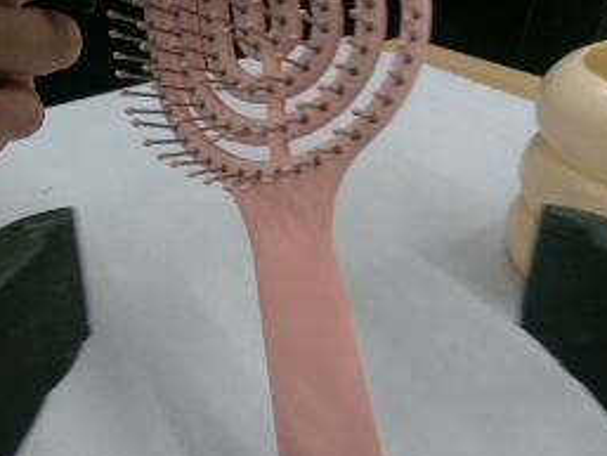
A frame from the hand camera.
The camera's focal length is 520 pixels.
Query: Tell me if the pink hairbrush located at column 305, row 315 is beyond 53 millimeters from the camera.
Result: Yep
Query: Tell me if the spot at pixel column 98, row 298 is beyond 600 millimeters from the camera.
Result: Nope
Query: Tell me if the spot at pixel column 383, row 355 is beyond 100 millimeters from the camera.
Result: Yep
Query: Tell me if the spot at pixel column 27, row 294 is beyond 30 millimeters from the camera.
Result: Yep
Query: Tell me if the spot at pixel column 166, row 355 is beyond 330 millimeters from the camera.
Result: Nope
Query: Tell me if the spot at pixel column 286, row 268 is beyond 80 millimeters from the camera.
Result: Yep
